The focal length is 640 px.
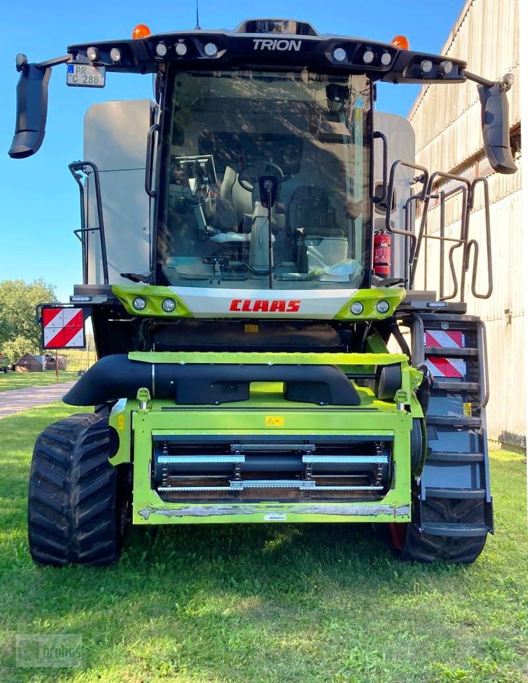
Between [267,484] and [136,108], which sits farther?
[136,108]

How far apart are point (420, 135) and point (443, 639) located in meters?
11.7

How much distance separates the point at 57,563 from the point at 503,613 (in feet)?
8.31

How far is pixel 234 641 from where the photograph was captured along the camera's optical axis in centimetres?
298

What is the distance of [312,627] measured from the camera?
318 centimetres

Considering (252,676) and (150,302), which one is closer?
(252,676)

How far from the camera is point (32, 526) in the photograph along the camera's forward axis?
3740 millimetres

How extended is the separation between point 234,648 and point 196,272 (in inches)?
88.8

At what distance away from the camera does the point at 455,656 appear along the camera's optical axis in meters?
2.91

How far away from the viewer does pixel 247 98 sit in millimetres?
4176

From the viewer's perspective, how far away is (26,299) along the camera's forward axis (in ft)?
237

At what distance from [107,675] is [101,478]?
1252 millimetres

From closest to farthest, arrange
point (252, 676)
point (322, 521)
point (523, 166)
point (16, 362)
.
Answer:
point (252, 676)
point (322, 521)
point (523, 166)
point (16, 362)

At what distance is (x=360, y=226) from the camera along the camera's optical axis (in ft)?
14.1

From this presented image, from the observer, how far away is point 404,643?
3014 millimetres

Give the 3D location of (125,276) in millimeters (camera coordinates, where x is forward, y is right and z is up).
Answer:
(4109, -894, 420)

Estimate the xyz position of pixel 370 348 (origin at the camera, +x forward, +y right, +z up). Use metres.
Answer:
(4.66, 0.78, -0.05)

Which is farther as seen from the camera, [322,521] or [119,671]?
[322,521]

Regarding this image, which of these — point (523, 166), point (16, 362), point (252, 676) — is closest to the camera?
point (252, 676)

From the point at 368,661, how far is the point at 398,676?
15cm

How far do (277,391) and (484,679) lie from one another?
6.88ft

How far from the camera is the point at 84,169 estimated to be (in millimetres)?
5309

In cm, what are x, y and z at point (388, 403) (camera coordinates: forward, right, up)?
(397, 77, -39)
